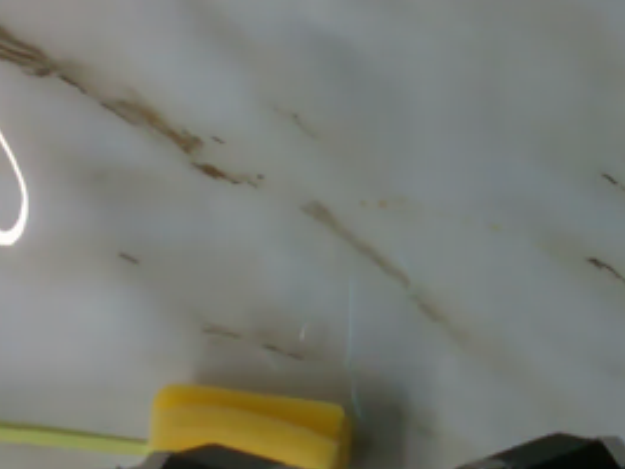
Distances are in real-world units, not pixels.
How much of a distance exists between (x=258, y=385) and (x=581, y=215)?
146mm

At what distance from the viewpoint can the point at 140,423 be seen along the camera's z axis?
1.442 ft

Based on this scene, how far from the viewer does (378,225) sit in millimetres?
427

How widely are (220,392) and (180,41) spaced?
0.139 meters

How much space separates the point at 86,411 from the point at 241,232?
0.307 ft

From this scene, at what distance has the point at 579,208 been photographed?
0.421 meters

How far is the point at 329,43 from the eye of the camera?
424mm

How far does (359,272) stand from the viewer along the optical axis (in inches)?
16.89

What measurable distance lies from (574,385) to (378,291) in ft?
0.286

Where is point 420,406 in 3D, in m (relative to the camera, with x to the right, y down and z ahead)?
(0.044, 0.069, 0.431)

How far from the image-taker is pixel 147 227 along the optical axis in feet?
1.424

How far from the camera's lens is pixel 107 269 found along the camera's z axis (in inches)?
17.17

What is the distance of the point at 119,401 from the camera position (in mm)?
439

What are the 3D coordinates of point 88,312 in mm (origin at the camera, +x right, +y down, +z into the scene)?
(-89, 30, 438)

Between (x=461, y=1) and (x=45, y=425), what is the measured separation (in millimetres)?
236

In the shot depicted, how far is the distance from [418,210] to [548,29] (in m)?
0.090

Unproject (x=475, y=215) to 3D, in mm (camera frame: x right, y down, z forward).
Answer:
(65, -7, 424)

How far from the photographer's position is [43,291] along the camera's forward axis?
1.438 feet
